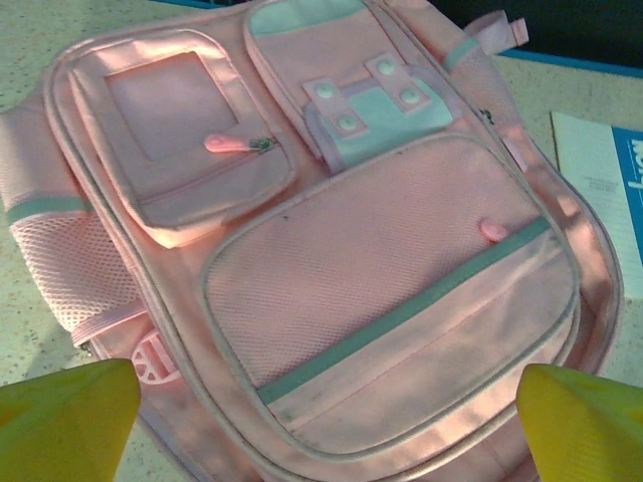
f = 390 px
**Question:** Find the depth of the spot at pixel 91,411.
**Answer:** The camera depth at the spot at pixel 91,411 is 0.077 metres.

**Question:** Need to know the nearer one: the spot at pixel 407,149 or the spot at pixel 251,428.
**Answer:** Weighing the spot at pixel 407,149 against the spot at pixel 251,428 for camera distance, the nearer is the spot at pixel 251,428.

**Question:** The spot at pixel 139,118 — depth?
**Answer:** From the look of it, the spot at pixel 139,118 is 0.267 metres from the camera.

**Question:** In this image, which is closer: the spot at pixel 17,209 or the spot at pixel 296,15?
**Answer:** Of the spot at pixel 17,209 and the spot at pixel 296,15, the lower depth value goes to the spot at pixel 17,209.

